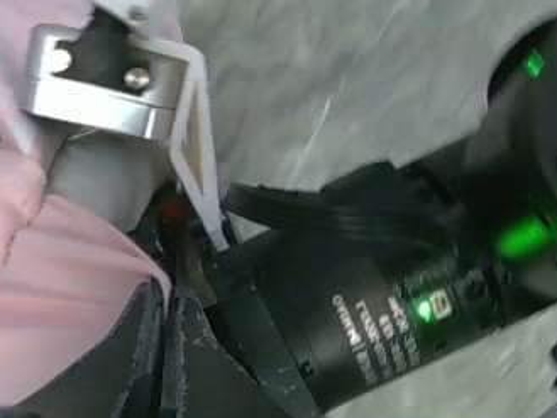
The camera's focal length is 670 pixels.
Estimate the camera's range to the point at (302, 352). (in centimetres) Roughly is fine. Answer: 18
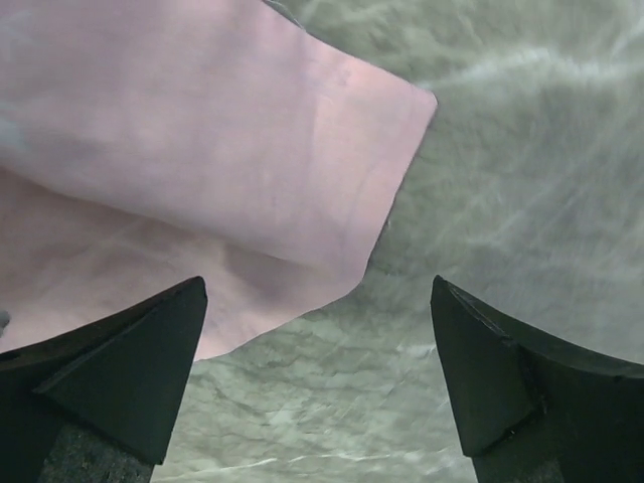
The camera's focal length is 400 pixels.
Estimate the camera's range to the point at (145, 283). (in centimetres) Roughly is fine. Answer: 17
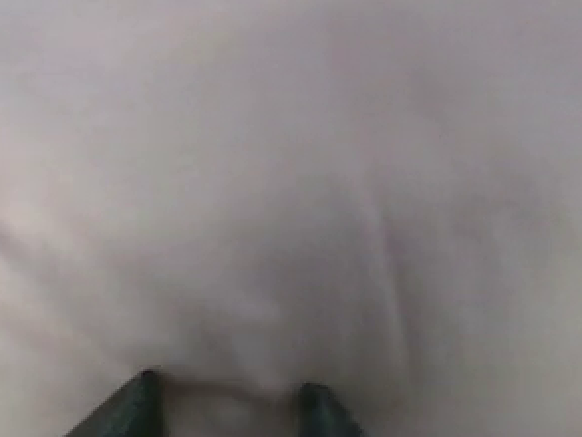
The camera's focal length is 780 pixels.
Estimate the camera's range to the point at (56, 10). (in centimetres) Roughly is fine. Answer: 16
